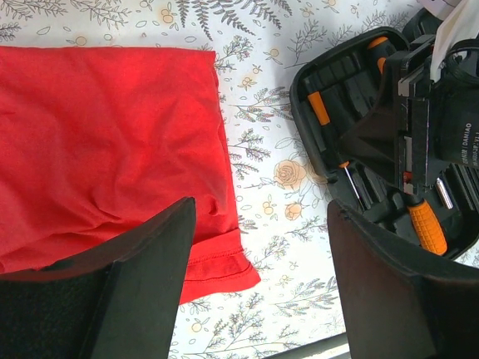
Query: If you were moving the tool case seen at (343, 72) instead, would you move it right or left, as the camera sees it, to put it dead centre?
Result: left
Query: Sorting detections by x ascending, would the tool case seen at (343, 72) come before or after an object sitting exactly at the image centre?
Result: after
Query: Suppose a robot must pull the red cloth seen at (113, 135), not push it, so it lines up with the image centre. Which side of the red cloth seen at (113, 135) should the gripper hold, right or left?
Result: right
